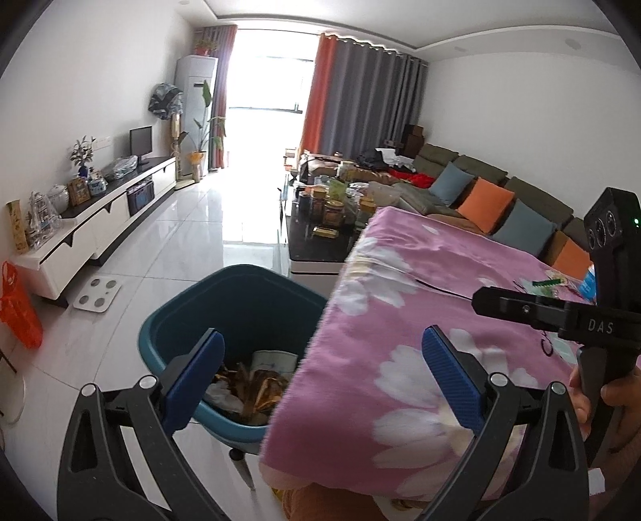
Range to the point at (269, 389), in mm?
278 millimetres

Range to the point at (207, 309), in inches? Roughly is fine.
11 inches

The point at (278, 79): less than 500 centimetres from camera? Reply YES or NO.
YES

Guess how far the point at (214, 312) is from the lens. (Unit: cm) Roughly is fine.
29 centimetres

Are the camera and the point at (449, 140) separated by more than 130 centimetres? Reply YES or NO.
YES

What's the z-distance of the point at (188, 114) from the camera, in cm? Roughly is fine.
237 centimetres

